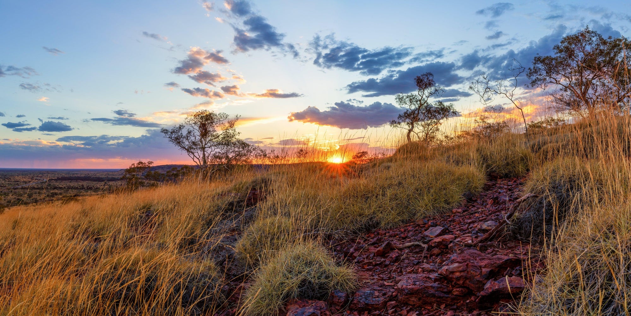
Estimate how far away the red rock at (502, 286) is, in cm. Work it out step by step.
Endpoints: (480, 292), (524, 287)
Physical size ≈ 35.3 cm
Size in pixels = √((524 − 480)² + (292 − 287)²) = 44 px
Focal length ≈ 300 px
Depth = focal length × physical size ÷ size in pixels = 300 × 35.3 ÷ 44 = 240.7 cm
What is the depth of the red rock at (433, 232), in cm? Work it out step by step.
Endpoints: (426, 235), (444, 227)
Physical size ≈ 27.2 cm
Size in pixels = √((444 − 426)² + (235 − 227)²) = 20 px
Depth = focal length × physical size ÷ size in pixels = 300 × 27.2 ÷ 20 = 408.0 cm
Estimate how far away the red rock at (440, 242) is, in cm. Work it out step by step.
Endpoints: (428, 244), (454, 238)
Physical size ≈ 33.1 cm
Size in pixels = √((454 − 428)² + (244 − 238)²) = 27 px
Depth = focal length × physical size ÷ size in pixels = 300 × 33.1 ÷ 27 = 367.8 cm
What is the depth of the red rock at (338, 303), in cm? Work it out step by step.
Endpoints: (336, 289), (336, 312)
Physical size ≈ 22.1 cm
Size in pixels = 312 − 289 = 23 px
Depth = focal length × physical size ÷ size in pixels = 300 × 22.1 ÷ 23 = 288.3 cm
